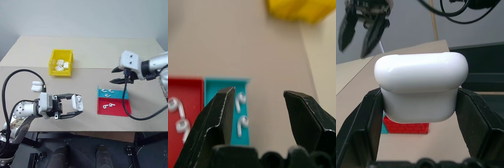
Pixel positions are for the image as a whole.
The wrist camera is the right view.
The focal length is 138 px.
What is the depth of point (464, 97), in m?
0.081
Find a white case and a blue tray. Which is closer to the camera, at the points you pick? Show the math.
White case: at (421, 89), depth ≈ 7.5 cm
Blue tray: at (385, 128), depth ≈ 23.9 cm
Comparison: 7.5 < 23.9
Closer: white case
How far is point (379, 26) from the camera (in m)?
0.201
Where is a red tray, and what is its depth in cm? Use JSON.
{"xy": [407, 126], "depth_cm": 22.5}
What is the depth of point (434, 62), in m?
0.071
